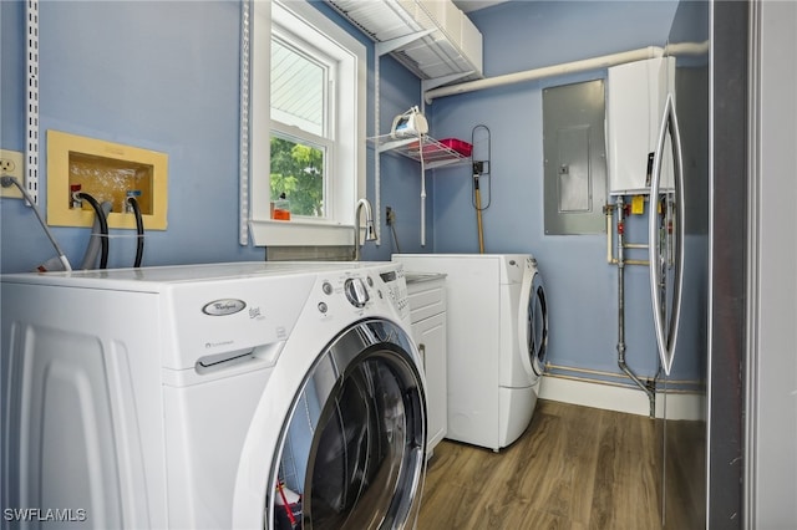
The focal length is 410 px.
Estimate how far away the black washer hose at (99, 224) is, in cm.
118.0
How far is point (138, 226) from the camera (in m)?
1.28
